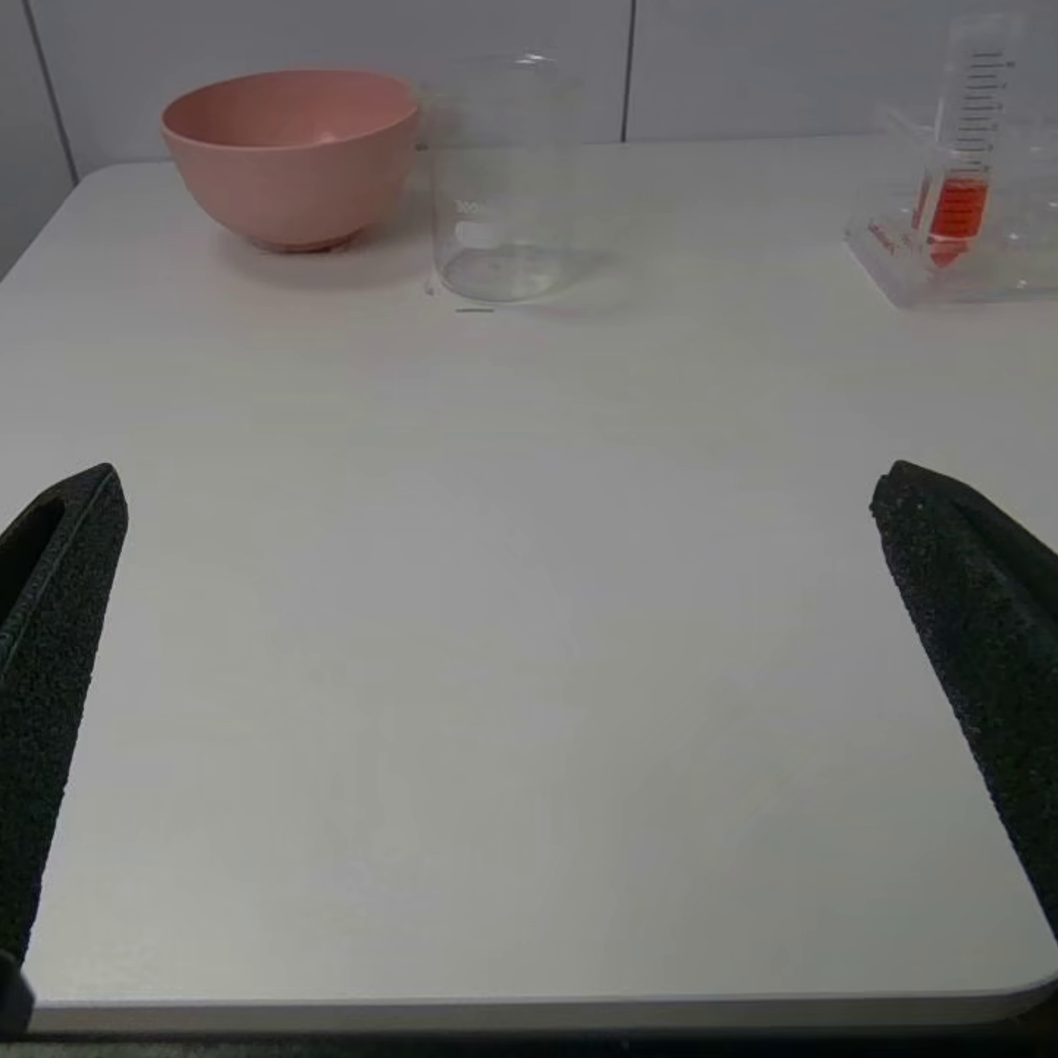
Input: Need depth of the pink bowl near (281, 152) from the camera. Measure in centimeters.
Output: Roughly 48.0 centimeters.
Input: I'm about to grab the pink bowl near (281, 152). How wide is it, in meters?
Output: Probably around 0.127 meters.
